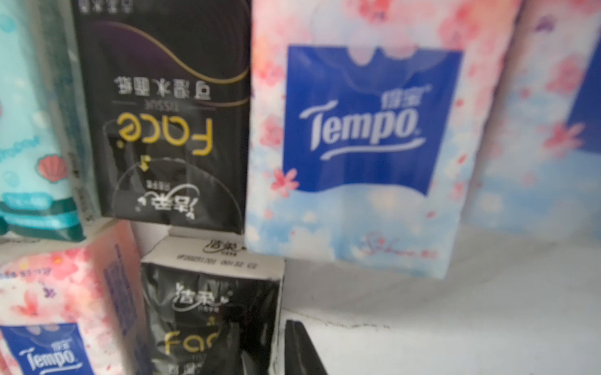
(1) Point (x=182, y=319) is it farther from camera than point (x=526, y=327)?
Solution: No.
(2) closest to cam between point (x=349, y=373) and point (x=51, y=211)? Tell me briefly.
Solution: Between point (x=349, y=373) and point (x=51, y=211), the one more in the foreground is point (x=51, y=211).
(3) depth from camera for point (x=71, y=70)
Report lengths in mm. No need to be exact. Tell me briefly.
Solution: The estimated depth of point (x=71, y=70) from the camera is 66 mm.
